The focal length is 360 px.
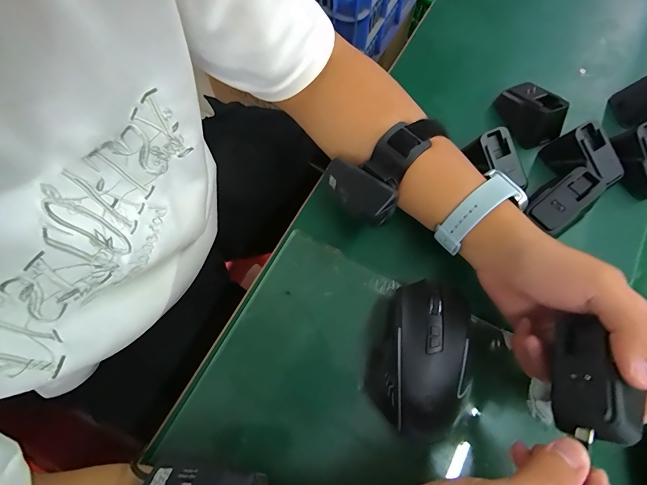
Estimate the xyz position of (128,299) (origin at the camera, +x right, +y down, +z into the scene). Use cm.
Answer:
(-18.8, 5.5, 34.2)

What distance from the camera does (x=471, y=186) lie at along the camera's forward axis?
0.928 feet

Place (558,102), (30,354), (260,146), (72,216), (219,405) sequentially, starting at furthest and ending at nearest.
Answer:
(260,146), (558,102), (219,405), (72,216), (30,354)

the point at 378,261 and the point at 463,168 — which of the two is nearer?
the point at 463,168

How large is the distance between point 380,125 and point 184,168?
0.19 meters

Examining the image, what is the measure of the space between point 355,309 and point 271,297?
0.252 ft

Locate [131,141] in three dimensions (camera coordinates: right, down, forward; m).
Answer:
(-0.148, -0.078, 0.275)

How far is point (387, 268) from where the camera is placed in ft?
1.07

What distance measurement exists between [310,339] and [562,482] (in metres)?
0.19

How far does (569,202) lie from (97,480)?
0.42 m

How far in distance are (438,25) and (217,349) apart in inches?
17.52

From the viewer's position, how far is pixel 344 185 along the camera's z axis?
12.08 inches

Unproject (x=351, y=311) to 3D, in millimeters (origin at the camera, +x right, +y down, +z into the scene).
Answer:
(25, 61, 316)

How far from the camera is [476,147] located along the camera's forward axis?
0.34m

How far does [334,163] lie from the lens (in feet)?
1.03

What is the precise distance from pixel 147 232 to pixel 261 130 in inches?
16.04

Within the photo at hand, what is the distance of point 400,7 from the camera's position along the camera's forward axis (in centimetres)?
81.8

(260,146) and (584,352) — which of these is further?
(260,146)

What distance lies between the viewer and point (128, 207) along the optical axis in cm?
30.7

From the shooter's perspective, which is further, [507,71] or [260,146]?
[260,146]

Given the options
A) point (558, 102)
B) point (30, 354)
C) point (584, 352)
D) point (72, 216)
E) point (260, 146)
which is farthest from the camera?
point (260, 146)

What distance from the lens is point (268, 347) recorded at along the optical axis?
31.5cm

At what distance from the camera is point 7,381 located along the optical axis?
0.721ft
